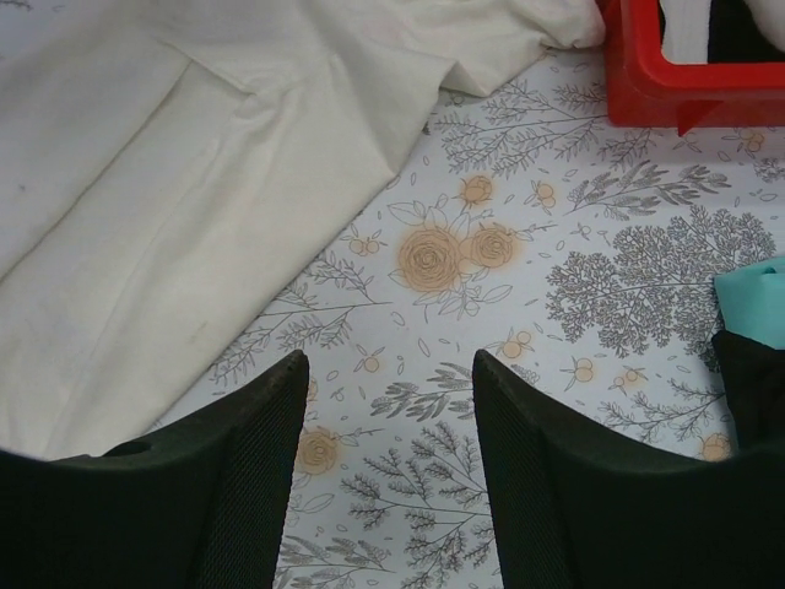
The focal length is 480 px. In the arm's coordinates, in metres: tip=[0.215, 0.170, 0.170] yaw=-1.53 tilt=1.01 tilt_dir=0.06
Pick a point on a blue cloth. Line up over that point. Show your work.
Blue cloth: at (751, 293)
Spot straight below the gripper: (402, 365)
Error right in the picture ~ 0.206 m
Error up in the picture ~ 0.041 m
Picture right, in the arm's axes = (cos(yaw), sin(yaw)) = (cos(-1.53), sin(-1.53)) = (0.041, -0.999)
Picture up, in the arm's axes = (-sin(yaw), cos(yaw)) = (0.999, 0.041)
Move = error right * picture right + error up * picture up = 0.206 * (0.041, -0.999) + 0.041 * (0.999, 0.041) = (0.049, -0.204) m
New position = tip + move = (0.215, 0.170) + (0.049, -0.204) = (0.264, -0.034) m
Distance to move = sqrt(0.049**2 + (-0.204)**2) = 0.210 m
Already lined up (within 0.02 m)? 0.210 >= 0.02, so no
